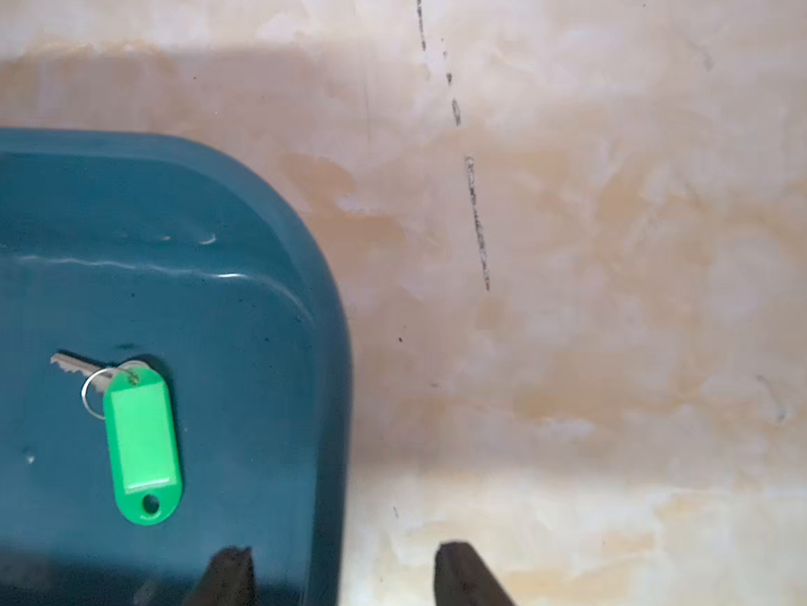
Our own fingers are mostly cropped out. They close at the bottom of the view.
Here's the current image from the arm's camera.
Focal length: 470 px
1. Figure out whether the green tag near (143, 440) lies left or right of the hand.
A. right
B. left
B.
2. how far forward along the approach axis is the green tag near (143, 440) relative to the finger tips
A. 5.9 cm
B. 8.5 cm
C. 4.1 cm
A.
